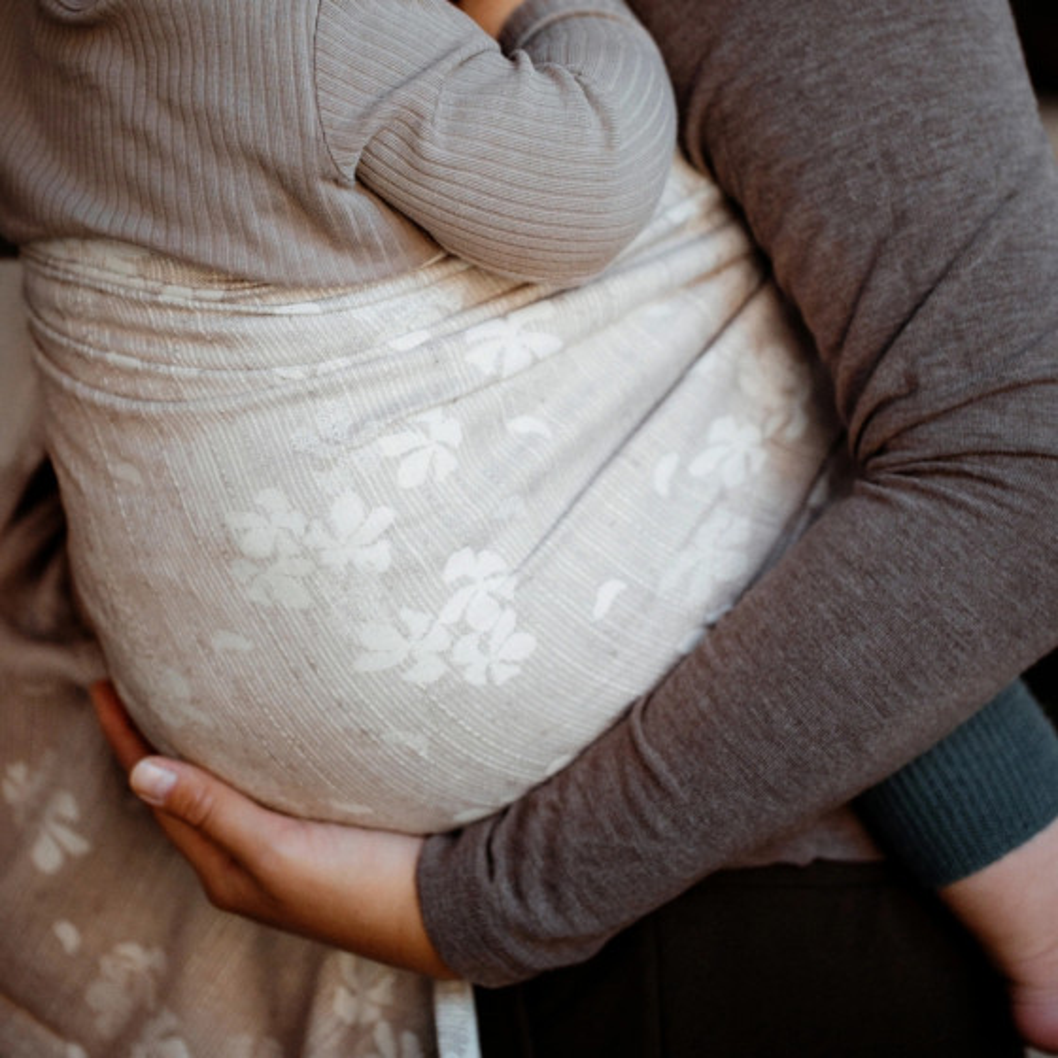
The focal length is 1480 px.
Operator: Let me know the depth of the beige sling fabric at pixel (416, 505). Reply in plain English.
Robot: In this image, the depth of the beige sling fabric at pixel (416, 505) is roughly 52.5 centimeters.
